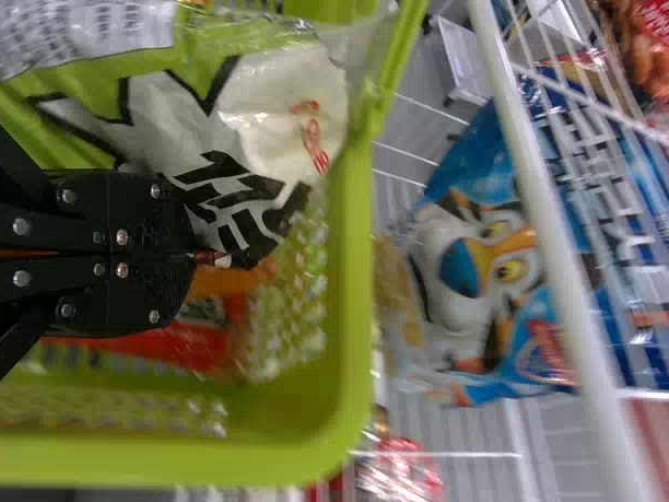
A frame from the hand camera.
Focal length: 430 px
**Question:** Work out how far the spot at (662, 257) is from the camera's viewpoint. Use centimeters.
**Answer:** ~28.4 cm.

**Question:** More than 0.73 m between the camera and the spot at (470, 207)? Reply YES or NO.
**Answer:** NO.

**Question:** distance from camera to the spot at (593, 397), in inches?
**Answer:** ~5.3 in.

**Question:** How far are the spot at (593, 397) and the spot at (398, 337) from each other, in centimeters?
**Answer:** ~26.9 cm.

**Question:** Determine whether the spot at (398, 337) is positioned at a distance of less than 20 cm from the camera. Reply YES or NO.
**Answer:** NO.

